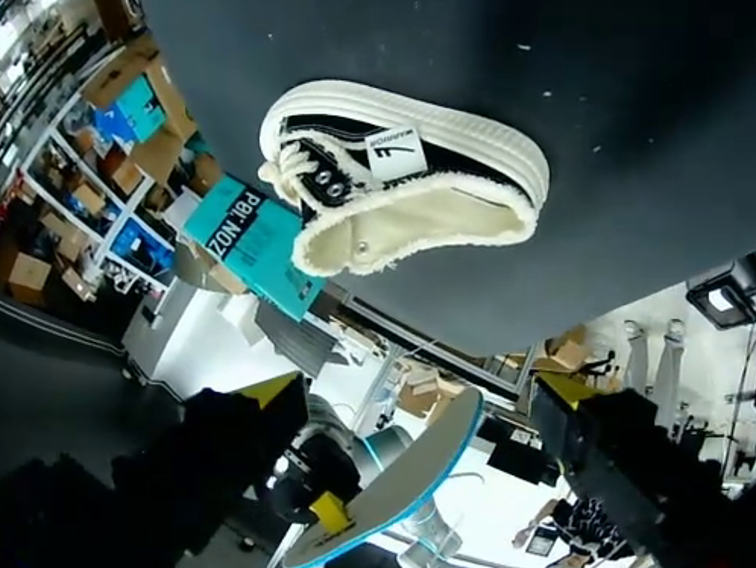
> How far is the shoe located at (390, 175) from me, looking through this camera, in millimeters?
191 mm
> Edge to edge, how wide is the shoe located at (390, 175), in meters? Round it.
0.12 m
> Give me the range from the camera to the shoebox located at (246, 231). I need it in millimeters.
520 mm
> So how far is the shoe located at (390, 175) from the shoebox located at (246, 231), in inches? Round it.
17 in
